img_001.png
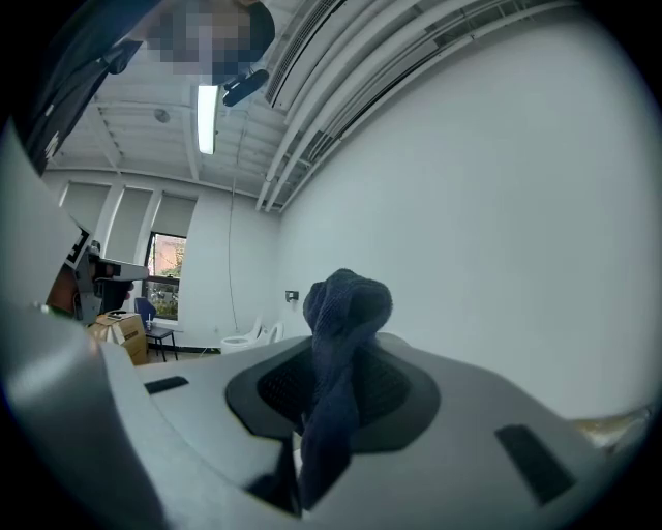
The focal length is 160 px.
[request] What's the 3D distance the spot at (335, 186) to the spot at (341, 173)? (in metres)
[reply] 0.13
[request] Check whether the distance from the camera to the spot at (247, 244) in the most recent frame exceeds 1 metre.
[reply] Yes
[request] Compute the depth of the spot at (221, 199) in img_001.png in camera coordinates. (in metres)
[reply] 2.26
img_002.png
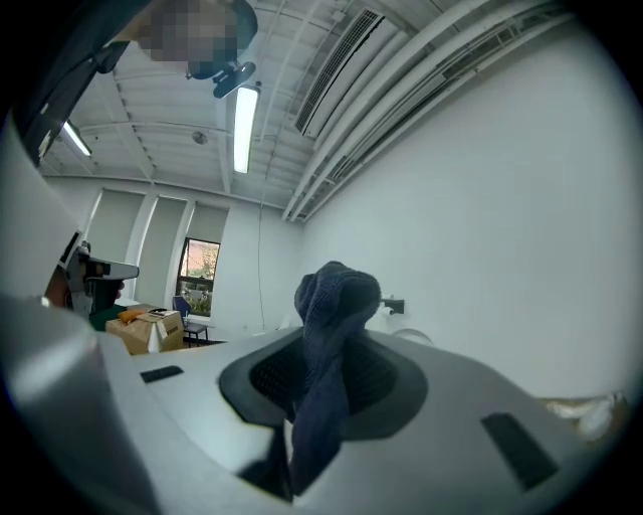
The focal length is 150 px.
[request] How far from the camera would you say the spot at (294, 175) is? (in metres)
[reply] 2.24
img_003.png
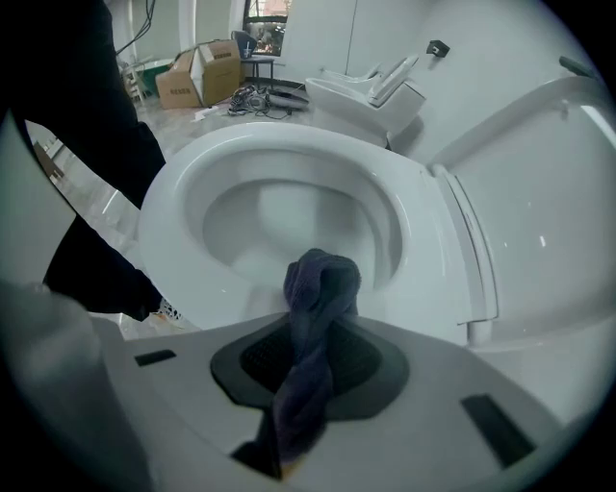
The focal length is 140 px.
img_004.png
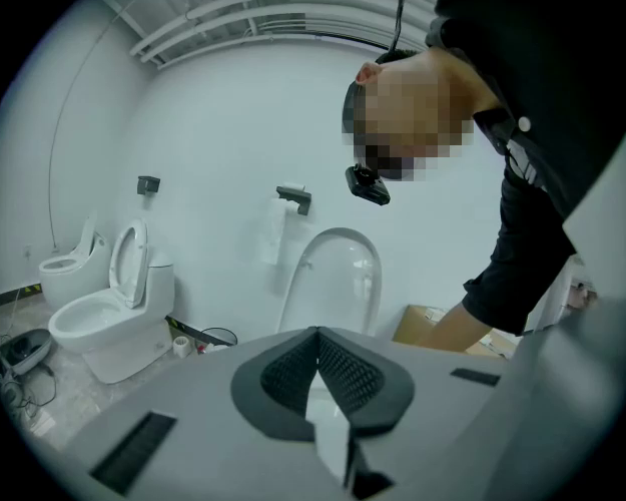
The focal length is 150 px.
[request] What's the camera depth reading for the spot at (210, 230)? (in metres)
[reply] 0.79
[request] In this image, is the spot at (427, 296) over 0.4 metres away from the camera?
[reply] Yes
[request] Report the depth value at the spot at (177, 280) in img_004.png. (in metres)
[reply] 0.83
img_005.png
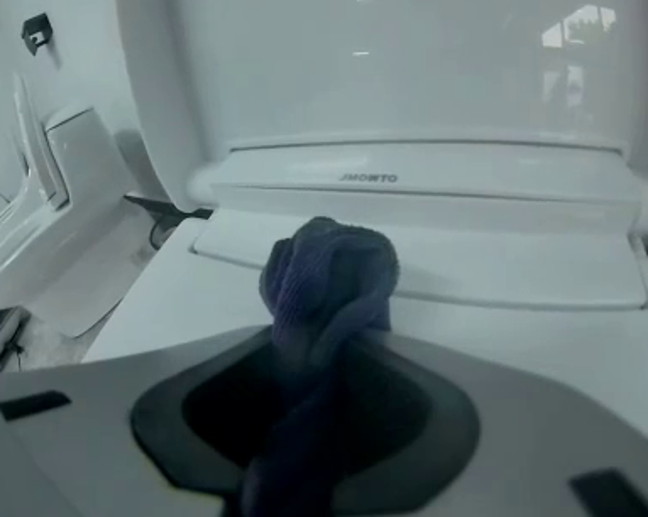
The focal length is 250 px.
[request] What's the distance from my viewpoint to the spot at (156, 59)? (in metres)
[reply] 0.14
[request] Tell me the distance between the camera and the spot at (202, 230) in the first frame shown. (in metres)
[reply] 2.03
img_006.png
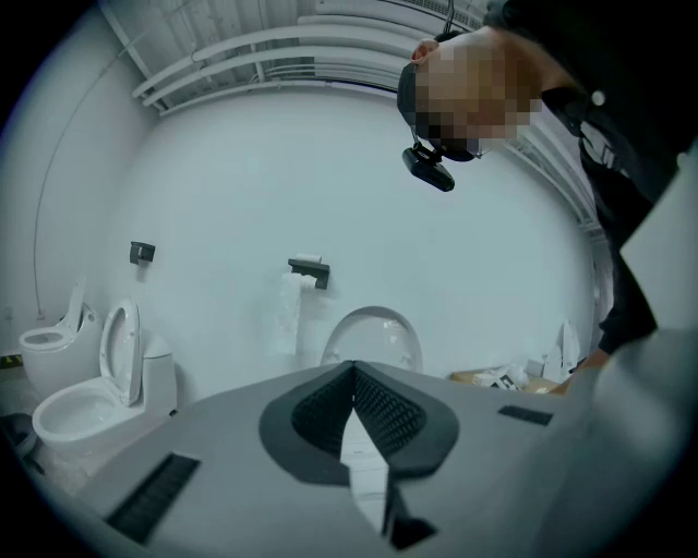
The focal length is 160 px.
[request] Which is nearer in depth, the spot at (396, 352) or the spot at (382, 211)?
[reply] spot at (396, 352)
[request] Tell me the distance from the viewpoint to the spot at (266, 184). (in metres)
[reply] 0.73
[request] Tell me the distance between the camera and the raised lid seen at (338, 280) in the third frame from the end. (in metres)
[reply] 0.59
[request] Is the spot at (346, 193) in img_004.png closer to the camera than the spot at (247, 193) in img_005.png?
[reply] No
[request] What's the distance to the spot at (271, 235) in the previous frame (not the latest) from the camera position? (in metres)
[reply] 0.19
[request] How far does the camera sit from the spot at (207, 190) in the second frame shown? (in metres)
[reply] 2.18
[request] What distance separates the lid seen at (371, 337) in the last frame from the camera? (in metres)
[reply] 0.53
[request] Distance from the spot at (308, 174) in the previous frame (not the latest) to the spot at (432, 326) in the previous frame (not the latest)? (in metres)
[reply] 0.12
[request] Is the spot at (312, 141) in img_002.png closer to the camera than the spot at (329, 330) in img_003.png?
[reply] No
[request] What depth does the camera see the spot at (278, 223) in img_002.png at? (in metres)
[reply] 2.99
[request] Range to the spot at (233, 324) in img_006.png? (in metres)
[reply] 0.67
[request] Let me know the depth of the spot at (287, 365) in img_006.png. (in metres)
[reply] 0.68
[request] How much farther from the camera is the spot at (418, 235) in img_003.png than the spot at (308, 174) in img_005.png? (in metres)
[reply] 0.04
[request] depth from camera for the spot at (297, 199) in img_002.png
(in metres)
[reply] 2.46
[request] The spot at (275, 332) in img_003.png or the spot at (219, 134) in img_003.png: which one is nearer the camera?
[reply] spot at (275, 332) in img_003.png
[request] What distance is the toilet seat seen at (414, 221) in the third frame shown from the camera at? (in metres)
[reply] 0.21
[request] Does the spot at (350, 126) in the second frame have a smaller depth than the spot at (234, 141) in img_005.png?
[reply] No
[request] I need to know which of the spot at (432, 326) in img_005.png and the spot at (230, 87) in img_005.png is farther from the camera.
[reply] spot at (230, 87) in img_005.png
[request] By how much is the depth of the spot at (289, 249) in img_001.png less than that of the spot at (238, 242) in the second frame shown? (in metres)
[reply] 0.45
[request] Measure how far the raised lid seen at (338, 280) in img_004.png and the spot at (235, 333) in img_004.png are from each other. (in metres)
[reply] 0.79
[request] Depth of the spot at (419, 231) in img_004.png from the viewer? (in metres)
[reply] 0.76
